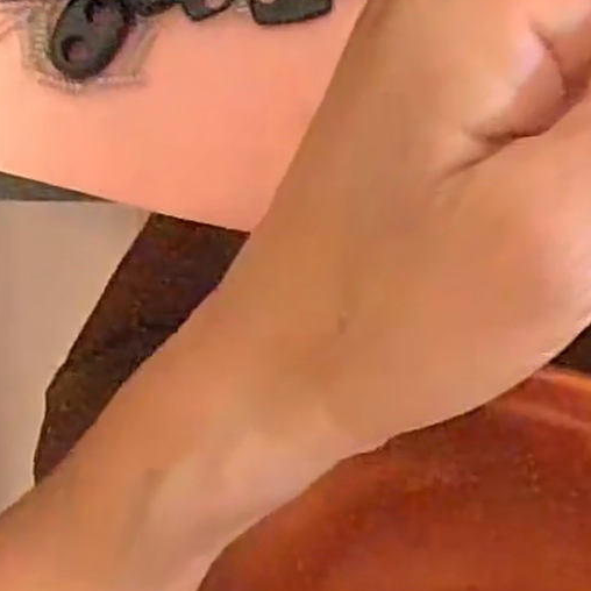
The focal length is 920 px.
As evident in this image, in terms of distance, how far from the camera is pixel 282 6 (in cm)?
19.9

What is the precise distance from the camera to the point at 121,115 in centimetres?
20.4

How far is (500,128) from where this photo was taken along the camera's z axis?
13.4 cm

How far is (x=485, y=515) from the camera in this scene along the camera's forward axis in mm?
298

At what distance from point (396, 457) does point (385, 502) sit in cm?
1.5

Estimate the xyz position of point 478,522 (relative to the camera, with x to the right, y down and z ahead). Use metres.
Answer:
(0.055, 0.068, 0.296)

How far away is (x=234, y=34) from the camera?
0.659 feet

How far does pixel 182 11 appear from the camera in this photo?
7.87 inches

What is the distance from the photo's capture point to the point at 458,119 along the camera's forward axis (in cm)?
13.4

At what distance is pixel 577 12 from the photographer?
13.3cm

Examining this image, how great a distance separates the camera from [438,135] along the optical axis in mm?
134

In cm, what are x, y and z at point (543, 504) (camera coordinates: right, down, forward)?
(7.7, 6.4, 30.5)

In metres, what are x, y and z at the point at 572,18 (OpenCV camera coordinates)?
(0.041, -0.041, 0.133)
